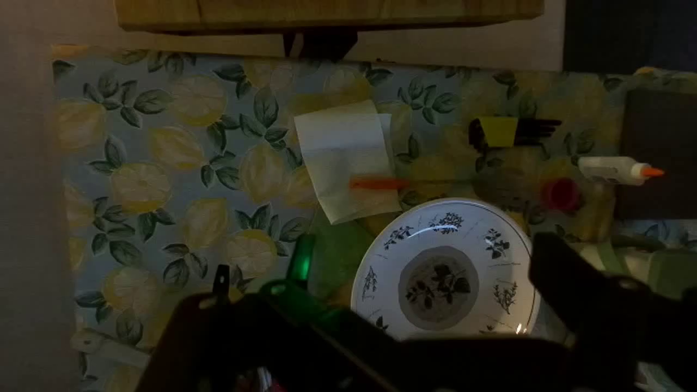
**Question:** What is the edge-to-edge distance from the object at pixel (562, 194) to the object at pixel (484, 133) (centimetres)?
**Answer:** 6.7 centimetres.

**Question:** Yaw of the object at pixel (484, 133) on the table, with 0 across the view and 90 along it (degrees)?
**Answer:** 1°.

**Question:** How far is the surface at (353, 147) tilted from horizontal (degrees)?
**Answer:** 3°.

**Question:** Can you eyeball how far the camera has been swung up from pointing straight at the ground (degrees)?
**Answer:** 14°.

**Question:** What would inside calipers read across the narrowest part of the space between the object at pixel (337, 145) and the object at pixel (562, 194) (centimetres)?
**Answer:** 27.0 centimetres.

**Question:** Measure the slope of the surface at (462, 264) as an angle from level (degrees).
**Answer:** 1°.

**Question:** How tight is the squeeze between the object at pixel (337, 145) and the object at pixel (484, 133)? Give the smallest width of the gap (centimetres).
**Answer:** 13.8 centimetres.

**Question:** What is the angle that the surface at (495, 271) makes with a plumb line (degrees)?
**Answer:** 65°.

